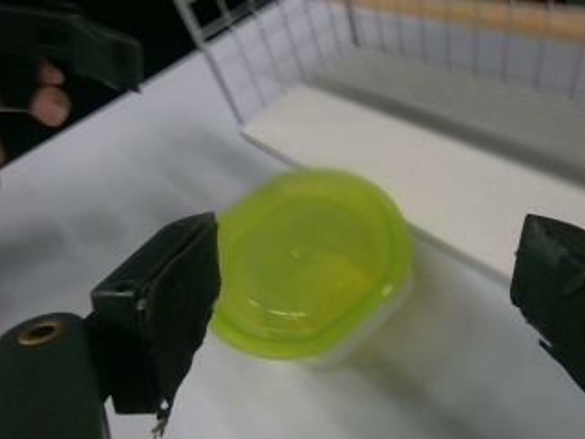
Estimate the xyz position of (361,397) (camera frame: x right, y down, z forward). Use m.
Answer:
(0.034, 0.089, 0.195)

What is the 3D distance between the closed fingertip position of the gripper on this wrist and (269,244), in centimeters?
9.7

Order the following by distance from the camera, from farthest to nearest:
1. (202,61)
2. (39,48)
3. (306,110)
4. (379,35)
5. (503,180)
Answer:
(202,61)
(379,35)
(306,110)
(503,180)
(39,48)

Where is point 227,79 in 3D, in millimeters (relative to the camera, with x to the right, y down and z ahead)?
(-73, -160, 462)

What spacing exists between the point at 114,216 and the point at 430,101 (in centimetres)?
28.0

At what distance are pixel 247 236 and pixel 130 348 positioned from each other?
0.145 meters

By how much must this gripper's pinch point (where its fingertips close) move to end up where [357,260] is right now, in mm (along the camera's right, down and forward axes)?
(11, 12, 70)

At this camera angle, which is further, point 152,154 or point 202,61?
point 202,61

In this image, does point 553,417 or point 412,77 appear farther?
point 412,77

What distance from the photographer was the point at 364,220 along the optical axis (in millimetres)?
190

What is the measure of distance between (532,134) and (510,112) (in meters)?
0.028

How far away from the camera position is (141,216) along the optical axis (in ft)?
1.122

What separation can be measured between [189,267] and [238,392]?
16.0 cm

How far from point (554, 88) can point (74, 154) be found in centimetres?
46.0

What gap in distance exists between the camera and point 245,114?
1.306 ft

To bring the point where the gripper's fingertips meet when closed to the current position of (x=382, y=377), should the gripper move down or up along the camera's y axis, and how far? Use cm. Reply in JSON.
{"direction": "down", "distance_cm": 7.4}

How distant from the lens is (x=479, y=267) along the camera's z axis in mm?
212

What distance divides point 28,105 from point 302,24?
0.371 meters

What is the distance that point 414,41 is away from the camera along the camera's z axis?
39.9cm

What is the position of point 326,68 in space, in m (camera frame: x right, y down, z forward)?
(0.034, -0.148, 0.387)

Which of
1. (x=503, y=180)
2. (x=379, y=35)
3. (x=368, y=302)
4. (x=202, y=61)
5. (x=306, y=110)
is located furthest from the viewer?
(x=202, y=61)

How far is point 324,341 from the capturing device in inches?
6.12

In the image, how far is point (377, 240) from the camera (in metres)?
0.181

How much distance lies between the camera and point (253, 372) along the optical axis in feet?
0.728

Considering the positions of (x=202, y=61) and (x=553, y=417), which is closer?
(x=553, y=417)

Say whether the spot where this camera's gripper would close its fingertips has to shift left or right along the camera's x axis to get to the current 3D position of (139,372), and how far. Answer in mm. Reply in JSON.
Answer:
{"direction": "left", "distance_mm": 43}

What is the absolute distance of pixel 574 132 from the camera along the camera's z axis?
0.242 metres
